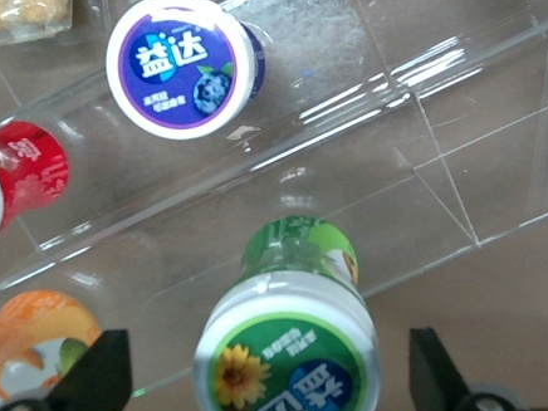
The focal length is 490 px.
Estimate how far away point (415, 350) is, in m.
0.13
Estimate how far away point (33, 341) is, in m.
0.19
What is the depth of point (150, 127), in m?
0.19
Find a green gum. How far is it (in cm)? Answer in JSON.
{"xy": [285, 365], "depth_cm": 13.6}
